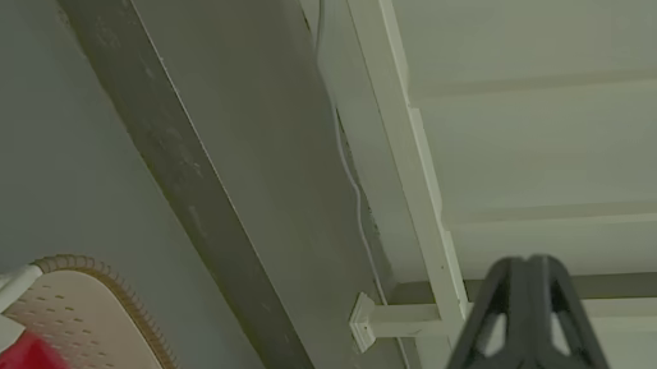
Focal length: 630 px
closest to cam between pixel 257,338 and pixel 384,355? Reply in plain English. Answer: Looking at pixel 257,338 and pixel 384,355, the camera sits closer to pixel 257,338.
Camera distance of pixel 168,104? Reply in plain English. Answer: Pixel 168,104 has a depth from the camera of 70.3 cm.
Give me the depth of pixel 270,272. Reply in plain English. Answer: In this image, the depth of pixel 270,272 is roughly 82.0 cm.
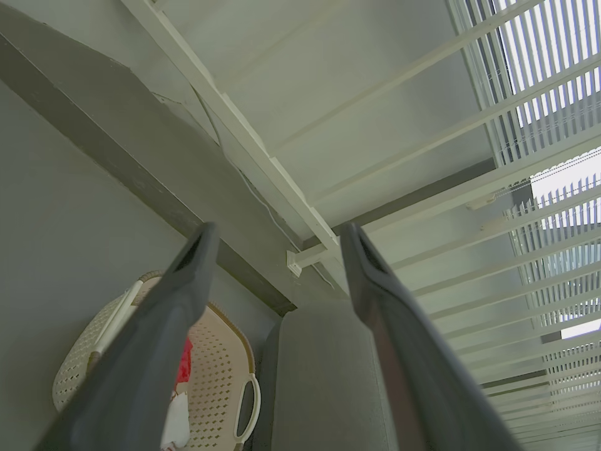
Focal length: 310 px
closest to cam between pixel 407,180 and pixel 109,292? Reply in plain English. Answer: Looking at pixel 407,180 and pixel 109,292, the camera sits closer to pixel 109,292.
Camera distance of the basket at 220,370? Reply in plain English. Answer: The basket at 220,370 has a depth from the camera of 58.3 cm.
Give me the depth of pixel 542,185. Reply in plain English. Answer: In this image, the depth of pixel 542,185 is roughly 97.7 cm.
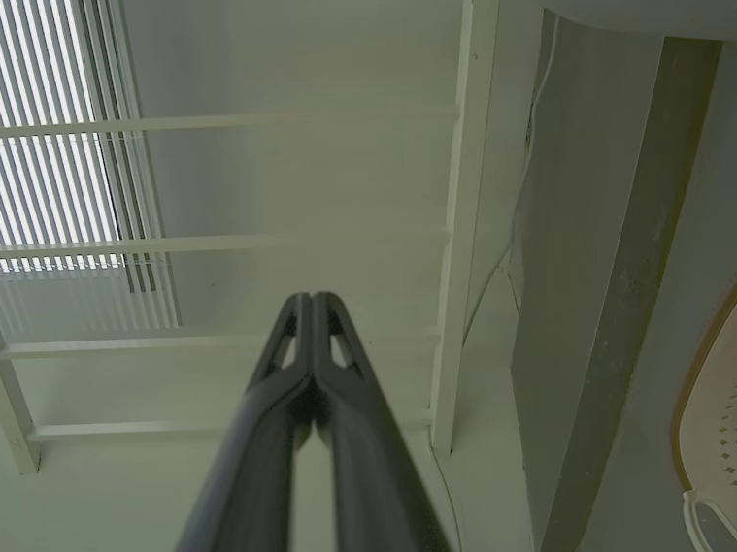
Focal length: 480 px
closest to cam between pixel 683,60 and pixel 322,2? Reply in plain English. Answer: Looking at pixel 683,60 and pixel 322,2, the camera sits closer to pixel 683,60.
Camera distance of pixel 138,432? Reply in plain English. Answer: Pixel 138,432 has a depth from the camera of 95.1 cm.
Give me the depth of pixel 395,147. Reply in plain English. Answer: In this image, the depth of pixel 395,147 is roughly 99.3 cm.
